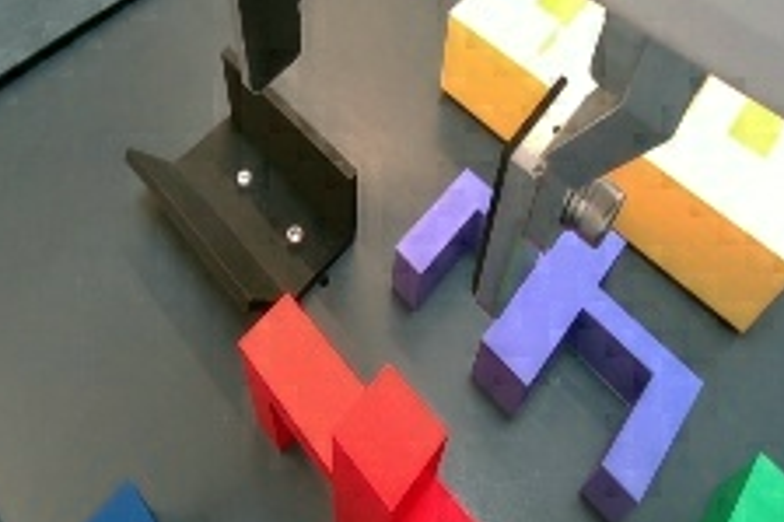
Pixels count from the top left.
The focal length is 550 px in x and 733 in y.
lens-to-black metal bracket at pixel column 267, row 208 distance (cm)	36
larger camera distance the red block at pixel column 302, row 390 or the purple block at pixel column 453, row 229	purple block
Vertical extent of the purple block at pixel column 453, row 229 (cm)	3
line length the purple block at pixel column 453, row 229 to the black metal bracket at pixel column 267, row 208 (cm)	12
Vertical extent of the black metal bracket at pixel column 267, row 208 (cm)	5
